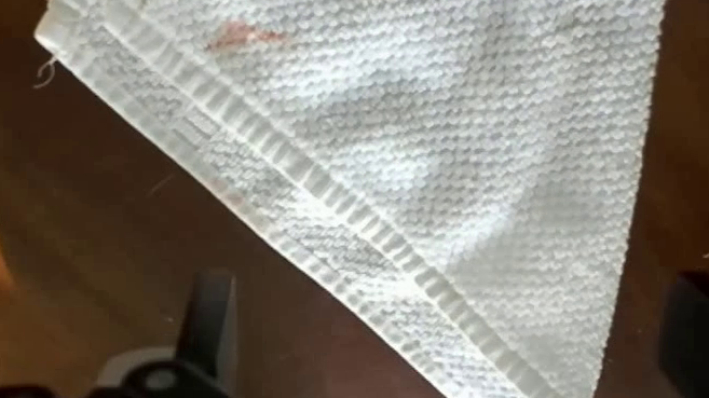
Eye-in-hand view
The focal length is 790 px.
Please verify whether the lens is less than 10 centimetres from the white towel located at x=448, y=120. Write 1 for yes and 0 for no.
0
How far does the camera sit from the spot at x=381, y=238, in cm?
approximately 30.5 centimetres
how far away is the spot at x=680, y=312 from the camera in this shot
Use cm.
approximately 15.7 centimetres
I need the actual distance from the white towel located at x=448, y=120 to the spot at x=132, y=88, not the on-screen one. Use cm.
approximately 11.3 centimetres
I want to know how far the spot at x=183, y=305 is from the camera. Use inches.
approximately 12.5 inches
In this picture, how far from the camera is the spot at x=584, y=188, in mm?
approximately 296 millimetres
